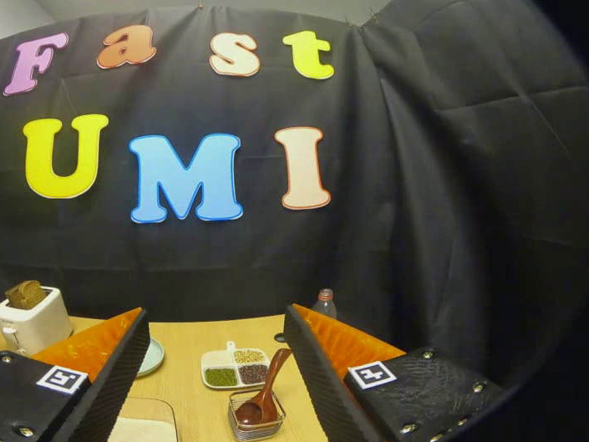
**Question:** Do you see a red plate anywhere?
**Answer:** No.

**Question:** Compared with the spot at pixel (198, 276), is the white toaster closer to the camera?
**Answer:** Yes.

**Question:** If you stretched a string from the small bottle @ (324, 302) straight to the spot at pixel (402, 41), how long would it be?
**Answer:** 113.5 cm.

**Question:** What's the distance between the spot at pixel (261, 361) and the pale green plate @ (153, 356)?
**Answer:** 24.8 cm.

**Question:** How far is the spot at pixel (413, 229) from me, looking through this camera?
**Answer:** 80.5 cm.

